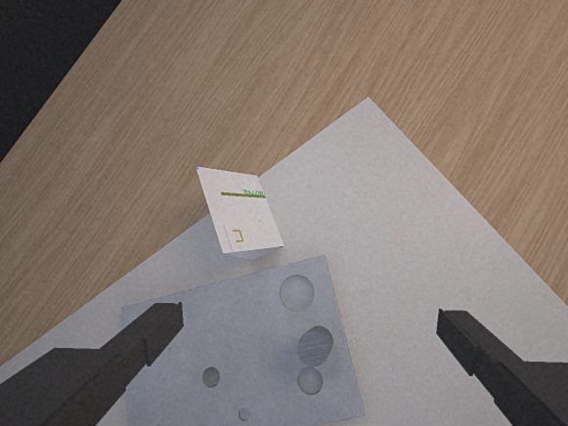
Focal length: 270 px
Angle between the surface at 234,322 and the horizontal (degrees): 0 deg
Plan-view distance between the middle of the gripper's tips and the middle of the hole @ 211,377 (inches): 5 inches
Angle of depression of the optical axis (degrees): 68 deg
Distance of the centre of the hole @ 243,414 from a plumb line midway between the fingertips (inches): 4 inches
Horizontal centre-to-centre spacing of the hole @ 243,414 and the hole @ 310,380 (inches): 2 inches
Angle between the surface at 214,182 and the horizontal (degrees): 59 deg
